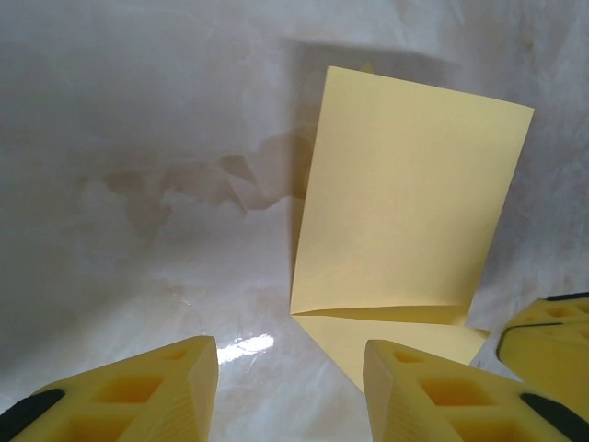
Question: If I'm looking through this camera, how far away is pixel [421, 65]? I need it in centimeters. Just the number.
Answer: 17.8

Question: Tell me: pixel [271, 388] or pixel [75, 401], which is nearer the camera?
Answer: pixel [75, 401]

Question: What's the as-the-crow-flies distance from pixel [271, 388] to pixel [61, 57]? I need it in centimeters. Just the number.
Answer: 13.1

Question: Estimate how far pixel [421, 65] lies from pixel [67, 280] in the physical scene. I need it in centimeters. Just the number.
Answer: 17.6

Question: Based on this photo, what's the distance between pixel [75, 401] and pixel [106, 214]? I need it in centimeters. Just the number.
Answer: 5.7

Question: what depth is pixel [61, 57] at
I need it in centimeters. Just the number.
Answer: 9.4

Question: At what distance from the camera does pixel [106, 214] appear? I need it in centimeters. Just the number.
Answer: 10.4

